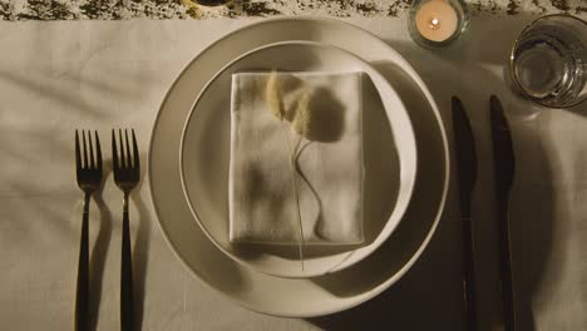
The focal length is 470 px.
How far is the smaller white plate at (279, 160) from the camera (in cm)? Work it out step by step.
Endpoints: (180, 160), (417, 160)
Physical span ≈ 29.5 cm
Span in the image = 417 - 180 = 237 px
Depth = focal length × physical span / span in the image = 470 × 29.5 / 237 = 58.5 cm
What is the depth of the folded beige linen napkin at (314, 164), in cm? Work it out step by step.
Endpoints: (289, 72), (289, 245)
Physical span ≈ 20.4 cm
Span in the image = 245 - 72 = 173 px
Depth = focal length × physical span / span in the image = 470 × 20.4 / 173 = 55.4 cm
